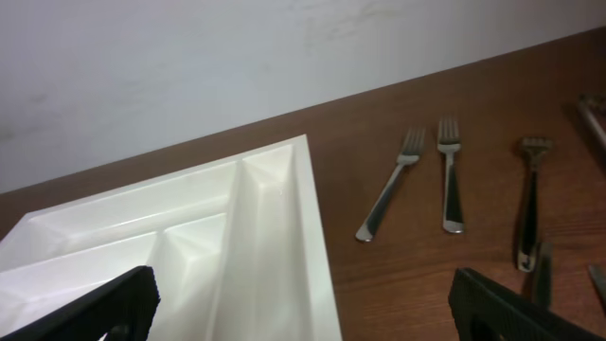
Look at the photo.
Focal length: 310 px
> Which way must you shift to be aligned with the small fork at pixel (409, 155): left or right?
Right, as far as I can tell.
> how far till the fingertips are even with the thin metal utensil at pixel (535, 146)
Close to 25.4 centimeters.
> How far ahead of the fingertips, along the gripper's axis, is the small fork at pixel (409, 155)?
Approx. 29.6 centimeters.
> how much to nudge the hand left or right for the thin metal utensil at pixel (535, 146)
Looks like 26.4 centimeters to the right.
